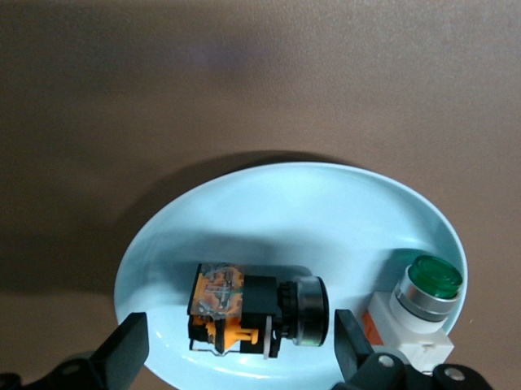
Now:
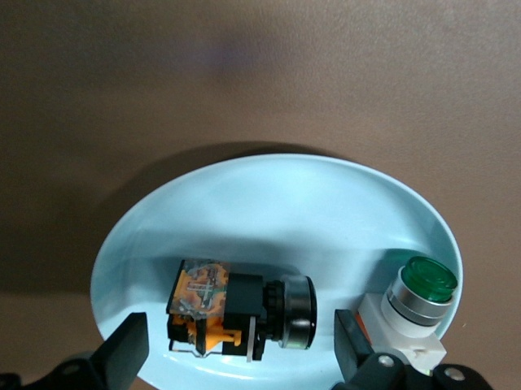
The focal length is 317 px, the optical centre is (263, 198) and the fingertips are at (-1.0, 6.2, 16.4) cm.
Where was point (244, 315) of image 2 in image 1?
[260, 315]
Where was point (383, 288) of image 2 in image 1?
[391, 286]
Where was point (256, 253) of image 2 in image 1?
[268, 255]
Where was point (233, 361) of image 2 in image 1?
[249, 361]
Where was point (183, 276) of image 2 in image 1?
[201, 279]
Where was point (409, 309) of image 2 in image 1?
[416, 306]
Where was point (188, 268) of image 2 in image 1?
[205, 271]
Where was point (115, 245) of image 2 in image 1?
[136, 252]
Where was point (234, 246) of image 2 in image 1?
[248, 248]
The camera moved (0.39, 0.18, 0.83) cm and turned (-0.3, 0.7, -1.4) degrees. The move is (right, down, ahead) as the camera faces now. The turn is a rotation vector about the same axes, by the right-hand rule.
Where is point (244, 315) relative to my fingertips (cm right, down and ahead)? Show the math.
In image 1: (260, 315)
Lens distortion: small
Without the rotation = (260, 315) rotated by (0.3, -0.7, 1.4) degrees = (253, 313)
Parallax in x = 253 - 244 = 9 px, too small to triangulate
Depth by eye ≈ 13.8 cm
Right of the camera = (x - centre x) × depth / focal length = (244 - 263) × 13.8 / 317 = -0.8 cm
Down from the camera = (y - centre y) × depth / focal length = (315 - 198) × 13.8 / 317 = 5.1 cm
Offset = (right, down, depth) - fingertips = (-0.8, 5.1, 13.8) - (-1.0, 6.2, 16.4) = (0.2, -1.1, -2.6) cm
Between the fingers? maybe
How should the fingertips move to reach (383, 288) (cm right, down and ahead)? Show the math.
In image 1: (391, 286)
Lens distortion: small
Without the rotation = (391, 286) rotated by (0.3, -0.7, 1.4) degrees = (384, 287)
Parallax in x = 384 - 383 = 1 px, too small to triangulate
Depth by eye ≈ 17.8 cm
Right of the camera = (x - centre x) × depth / focal length = (383 - 263) × 17.8 / 317 = 6.7 cm
Down from the camera = (y - centre y) × depth / focal length = (288 - 198) × 17.8 / 317 = 5.1 cm
Offset = (right, down, depth) - fingertips = (6.7, 5.1, 17.8) - (-1.0, 6.2, 16.4) = (7.7, -1.1, 1.4) cm
Between the fingers? no
